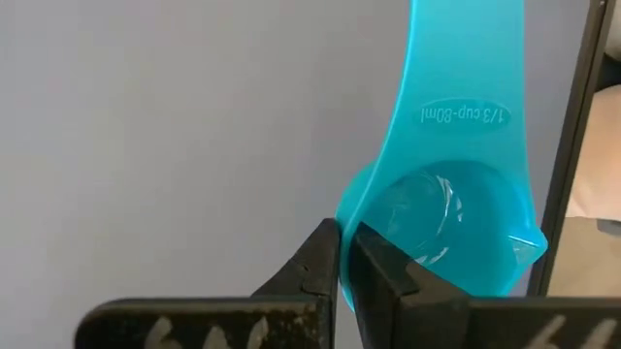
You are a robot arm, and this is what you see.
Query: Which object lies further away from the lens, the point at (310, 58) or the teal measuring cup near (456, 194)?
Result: The point at (310, 58)
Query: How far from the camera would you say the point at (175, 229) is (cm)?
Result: 19.0 cm
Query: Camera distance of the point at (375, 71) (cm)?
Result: 19.9 cm
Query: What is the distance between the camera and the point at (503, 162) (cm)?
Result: 9.7 cm
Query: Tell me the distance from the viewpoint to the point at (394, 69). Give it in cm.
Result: 20.2 cm
